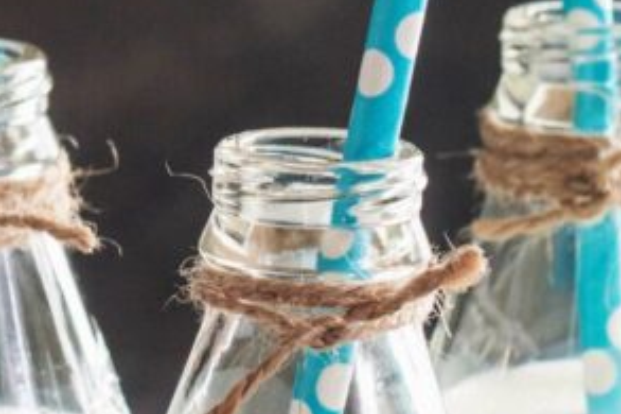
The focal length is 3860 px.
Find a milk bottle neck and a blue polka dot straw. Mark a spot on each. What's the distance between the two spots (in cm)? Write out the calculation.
Milk bottle neck: pixel (314, 207), depth ≈ 58.7 cm
Blue polka dot straw: pixel (361, 147), depth ≈ 58.8 cm
Gap in the image plane ≈ 1.2 cm
Depth gap = 58.8 - 58.7 = 0.1 cm
Straight-line distance = sqrt(gap in the image plane^2 + depth gap^2) = sqrt(1.2^2 + 0.1^2) = 1.2 cm
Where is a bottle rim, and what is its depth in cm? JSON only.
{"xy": [310, 164], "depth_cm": 58.3}
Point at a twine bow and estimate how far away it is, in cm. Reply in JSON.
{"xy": [312, 321], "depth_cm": 58.6}
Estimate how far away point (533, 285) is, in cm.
70.2
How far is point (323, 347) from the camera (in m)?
0.588
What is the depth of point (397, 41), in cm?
58.5
